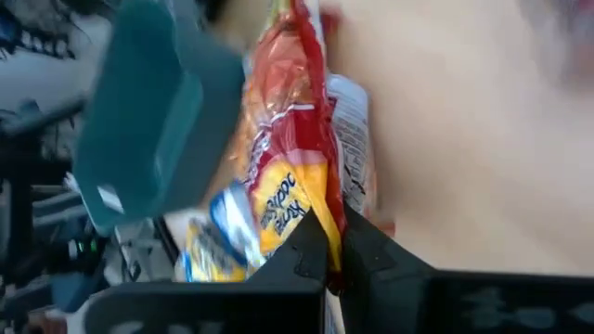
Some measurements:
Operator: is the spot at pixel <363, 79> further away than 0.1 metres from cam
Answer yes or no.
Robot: yes
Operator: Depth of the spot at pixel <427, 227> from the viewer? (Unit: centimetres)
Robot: roughly 24.6 centimetres
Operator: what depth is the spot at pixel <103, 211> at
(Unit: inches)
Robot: roughly 15.3 inches
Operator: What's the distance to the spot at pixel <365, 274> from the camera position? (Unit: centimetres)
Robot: roughly 6.2 centimetres
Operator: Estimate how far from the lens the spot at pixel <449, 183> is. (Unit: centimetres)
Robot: roughly 23.9 centimetres
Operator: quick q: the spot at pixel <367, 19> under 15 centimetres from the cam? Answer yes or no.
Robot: no
